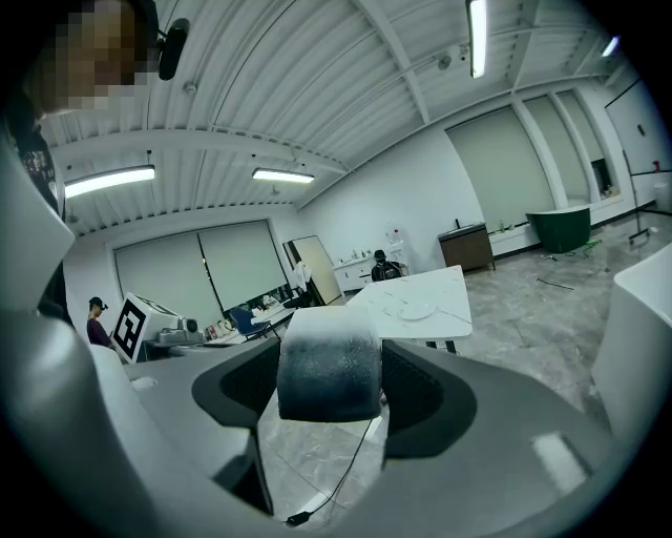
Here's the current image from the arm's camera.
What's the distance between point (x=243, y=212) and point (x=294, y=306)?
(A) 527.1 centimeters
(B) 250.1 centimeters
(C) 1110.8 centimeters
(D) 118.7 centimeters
B
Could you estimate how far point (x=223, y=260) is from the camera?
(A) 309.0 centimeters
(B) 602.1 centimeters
A
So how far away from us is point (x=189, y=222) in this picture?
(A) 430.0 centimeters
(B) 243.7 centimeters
B
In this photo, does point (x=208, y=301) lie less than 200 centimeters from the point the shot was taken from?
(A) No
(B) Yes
A
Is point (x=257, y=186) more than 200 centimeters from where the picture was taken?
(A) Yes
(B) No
A
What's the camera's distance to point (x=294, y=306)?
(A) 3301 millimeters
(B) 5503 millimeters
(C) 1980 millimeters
A
